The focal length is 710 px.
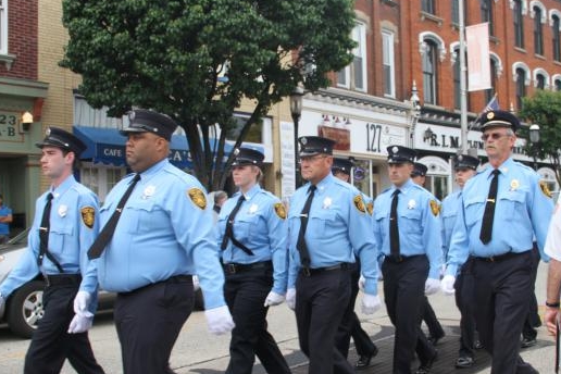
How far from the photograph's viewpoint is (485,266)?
4641 mm

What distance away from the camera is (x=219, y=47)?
1301 cm

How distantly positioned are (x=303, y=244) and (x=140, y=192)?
1.36 meters

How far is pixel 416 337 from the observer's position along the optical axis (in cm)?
567

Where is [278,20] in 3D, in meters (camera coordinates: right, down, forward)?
(-0.03, -3.24, 13.93)

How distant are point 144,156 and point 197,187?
0.34m

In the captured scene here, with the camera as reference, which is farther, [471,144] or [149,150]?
[471,144]

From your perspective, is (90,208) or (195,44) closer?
(90,208)

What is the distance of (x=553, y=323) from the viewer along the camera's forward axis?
3.61 metres

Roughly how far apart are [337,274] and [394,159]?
73.6 inches

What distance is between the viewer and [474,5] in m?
30.0

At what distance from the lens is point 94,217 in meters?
4.35

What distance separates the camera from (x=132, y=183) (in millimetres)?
3950

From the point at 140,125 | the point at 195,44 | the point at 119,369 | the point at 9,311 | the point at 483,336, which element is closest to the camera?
the point at 140,125

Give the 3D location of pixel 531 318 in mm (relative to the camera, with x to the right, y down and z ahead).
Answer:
(2672, 1396, 7389)

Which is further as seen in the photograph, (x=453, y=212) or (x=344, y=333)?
(x=453, y=212)

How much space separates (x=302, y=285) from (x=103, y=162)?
41.1 ft

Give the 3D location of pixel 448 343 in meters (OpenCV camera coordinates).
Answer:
(1.86, 1.73, 7.70)

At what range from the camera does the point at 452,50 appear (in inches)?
1127

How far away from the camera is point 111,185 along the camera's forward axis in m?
17.7

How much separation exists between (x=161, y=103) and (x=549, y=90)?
20950 mm

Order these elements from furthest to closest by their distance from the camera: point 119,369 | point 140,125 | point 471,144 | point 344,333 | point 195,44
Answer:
point 471,144
point 195,44
point 119,369
point 344,333
point 140,125

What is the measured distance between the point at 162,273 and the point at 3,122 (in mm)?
13036
